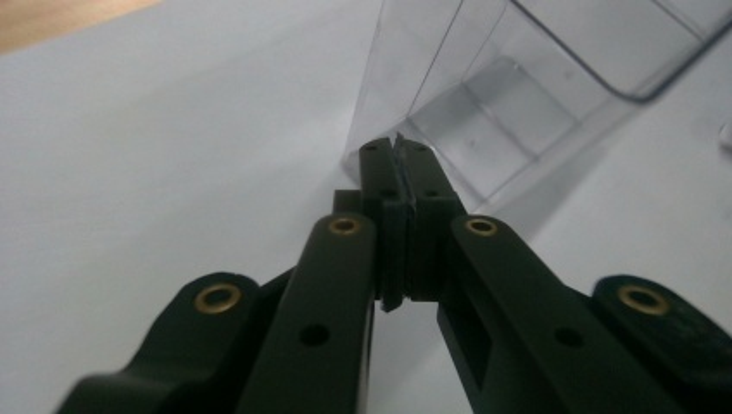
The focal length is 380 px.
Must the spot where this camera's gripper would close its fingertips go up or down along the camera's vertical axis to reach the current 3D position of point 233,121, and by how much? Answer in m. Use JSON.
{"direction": "up", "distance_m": 0.032}

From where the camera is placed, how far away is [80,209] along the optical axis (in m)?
0.14

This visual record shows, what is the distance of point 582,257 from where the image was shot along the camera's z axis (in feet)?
0.54

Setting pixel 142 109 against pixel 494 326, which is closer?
pixel 494 326

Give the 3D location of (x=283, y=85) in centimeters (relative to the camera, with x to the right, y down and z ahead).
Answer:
(-3.8, -5.7, 17.4)

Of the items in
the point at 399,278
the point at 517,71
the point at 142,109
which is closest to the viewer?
the point at 399,278

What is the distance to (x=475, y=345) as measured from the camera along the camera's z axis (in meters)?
0.07

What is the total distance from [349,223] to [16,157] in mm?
140

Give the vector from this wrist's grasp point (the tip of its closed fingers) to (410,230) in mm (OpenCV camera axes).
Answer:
(6, 10, -19)

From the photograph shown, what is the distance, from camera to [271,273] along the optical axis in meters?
0.14

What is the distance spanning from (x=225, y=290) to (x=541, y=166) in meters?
0.16

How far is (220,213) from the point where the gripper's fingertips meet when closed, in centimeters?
7.1

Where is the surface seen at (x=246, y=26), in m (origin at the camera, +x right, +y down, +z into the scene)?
(-0.059, -0.089, 0.184)

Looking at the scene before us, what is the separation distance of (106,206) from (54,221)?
0.02 metres

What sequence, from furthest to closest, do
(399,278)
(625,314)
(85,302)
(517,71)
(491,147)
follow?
1. (517,71)
2. (491,147)
3. (85,302)
4. (399,278)
5. (625,314)

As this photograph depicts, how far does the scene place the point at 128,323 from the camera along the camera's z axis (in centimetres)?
12.3

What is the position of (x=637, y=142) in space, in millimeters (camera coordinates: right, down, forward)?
(148, -35, 202)

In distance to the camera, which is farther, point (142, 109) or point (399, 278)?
point (142, 109)

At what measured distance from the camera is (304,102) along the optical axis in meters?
0.17

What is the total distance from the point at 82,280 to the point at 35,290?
13 millimetres

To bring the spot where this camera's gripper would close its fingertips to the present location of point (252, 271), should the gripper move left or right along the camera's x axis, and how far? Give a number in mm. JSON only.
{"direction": "left", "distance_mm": 46}

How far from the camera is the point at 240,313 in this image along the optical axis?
0.200ft

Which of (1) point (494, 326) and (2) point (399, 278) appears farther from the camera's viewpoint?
(2) point (399, 278)

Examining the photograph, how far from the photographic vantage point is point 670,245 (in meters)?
0.18

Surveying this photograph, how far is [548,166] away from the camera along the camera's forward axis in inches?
7.20

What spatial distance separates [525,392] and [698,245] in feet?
0.62

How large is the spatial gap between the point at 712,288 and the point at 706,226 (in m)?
0.03
